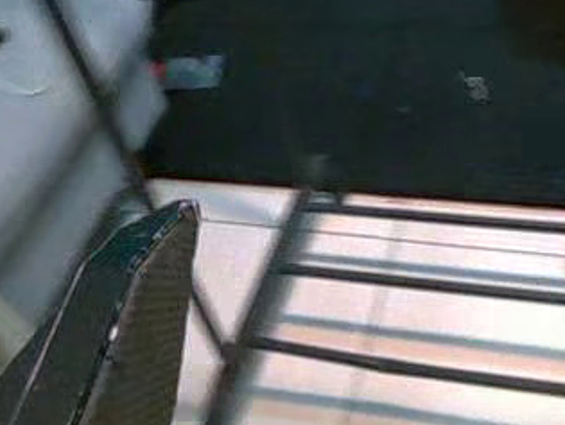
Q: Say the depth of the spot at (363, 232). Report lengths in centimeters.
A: About 110.8 centimeters
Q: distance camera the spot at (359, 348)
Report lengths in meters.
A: About 0.982 meters
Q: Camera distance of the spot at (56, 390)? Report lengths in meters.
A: About 0.077 meters
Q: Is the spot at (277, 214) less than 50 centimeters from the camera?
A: Nope
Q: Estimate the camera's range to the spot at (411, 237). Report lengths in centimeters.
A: About 108.3 centimeters
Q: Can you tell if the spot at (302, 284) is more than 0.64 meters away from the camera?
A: Yep
